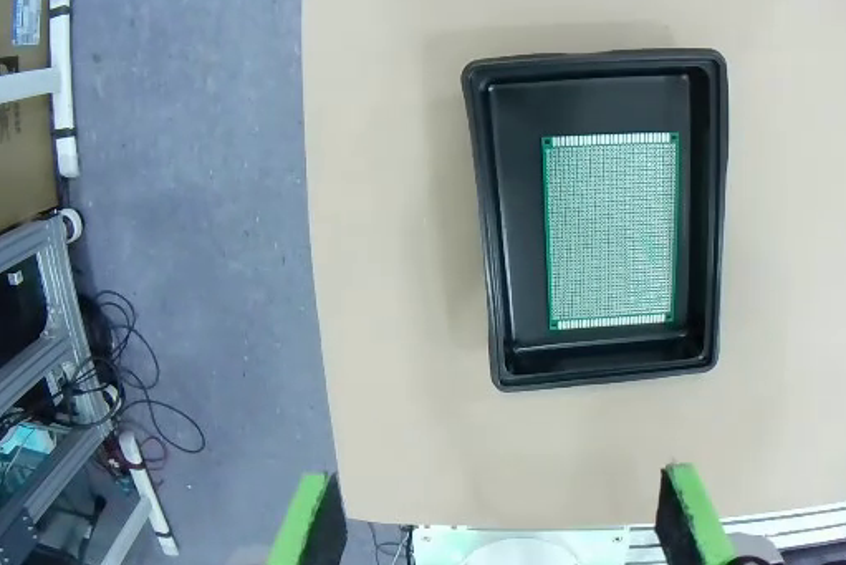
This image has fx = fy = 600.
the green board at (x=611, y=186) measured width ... 81 millimeters
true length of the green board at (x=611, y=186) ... 119 millimeters
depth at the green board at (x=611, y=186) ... 339 millimeters
